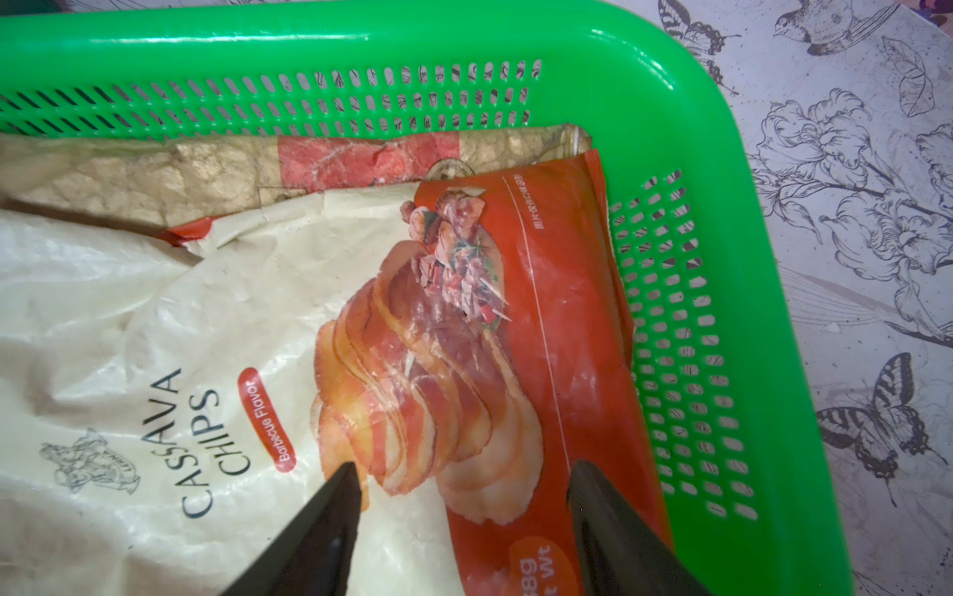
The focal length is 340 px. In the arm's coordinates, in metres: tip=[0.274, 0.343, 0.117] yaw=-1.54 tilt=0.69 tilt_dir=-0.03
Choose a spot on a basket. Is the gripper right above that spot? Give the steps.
Basket: pixel (335, 69)
Going straight down, the gripper lands at: (464, 454)
Offset right in the image ≈ -0.056 m
Offset up in the image ≈ 0.142 m
Image right, in the arm's axes = (cos(yaw), sin(yaw)) = (cos(-1.54), sin(-1.54)) = (0.031, -1.000)
Image up, in the arm's axes = (-sin(yaw), cos(yaw)) = (1.000, 0.031)
Move = offset right × image right + offset up × image up = -0.056 × (0.031, -1.000) + 0.142 × (1.000, 0.031) = (0.140, 0.060) m
New position = tip + move = (0.274, 0.343) + (0.140, 0.060) = (0.414, 0.403) m
Distance to move = √(0.140² + 0.060²) = 0.152 m
Lined up (within 0.02 m)? 0.152 ≥ 0.02, so no
